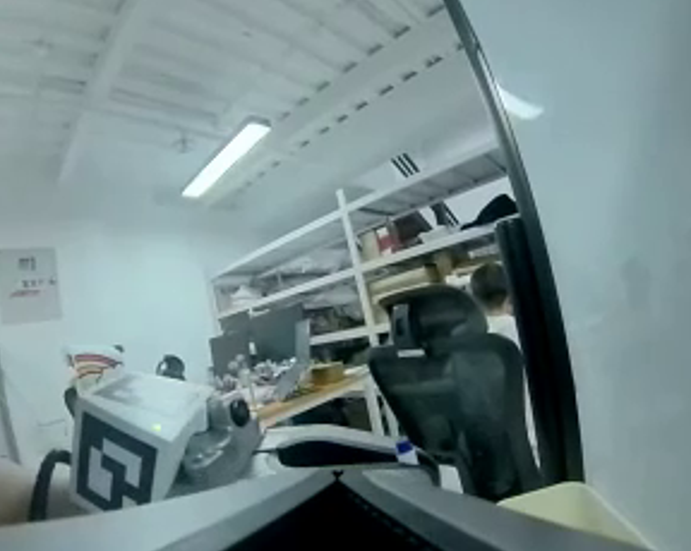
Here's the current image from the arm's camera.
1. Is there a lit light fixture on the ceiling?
Yes, one is lit.
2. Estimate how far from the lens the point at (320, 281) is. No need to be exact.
2.6 m
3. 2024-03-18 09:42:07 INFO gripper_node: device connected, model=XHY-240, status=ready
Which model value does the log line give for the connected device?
XHY-240
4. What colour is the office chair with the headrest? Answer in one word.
Black
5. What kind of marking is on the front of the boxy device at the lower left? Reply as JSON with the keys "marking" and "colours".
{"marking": "square blocky pattern like a fiducial marker", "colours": ["black", "white"]}
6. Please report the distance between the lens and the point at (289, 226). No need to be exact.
4.0 m
